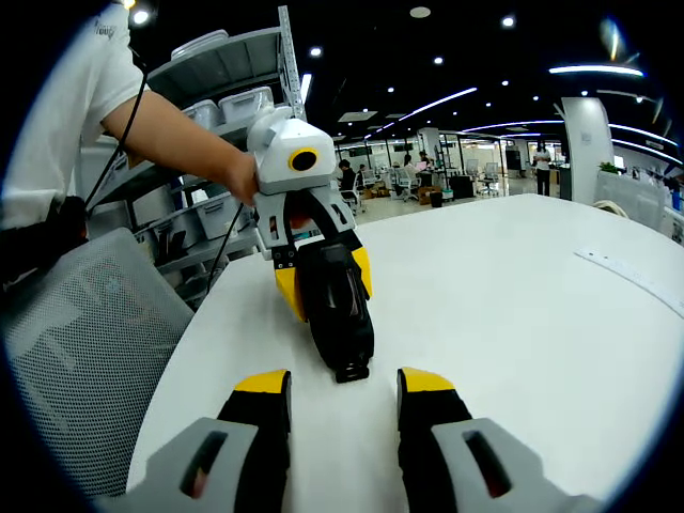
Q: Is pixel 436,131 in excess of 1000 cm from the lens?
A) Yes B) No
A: B
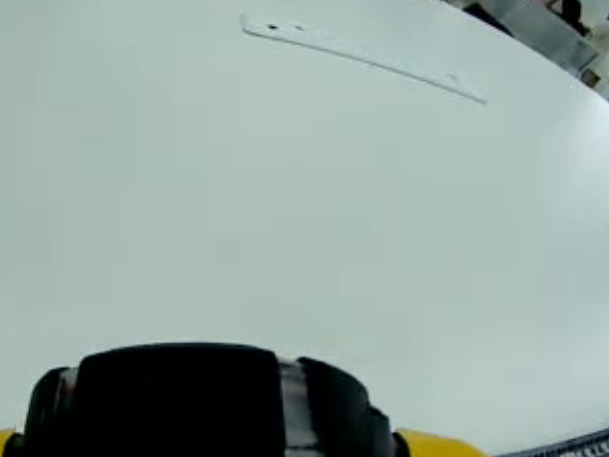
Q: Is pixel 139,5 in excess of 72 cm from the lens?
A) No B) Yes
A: A
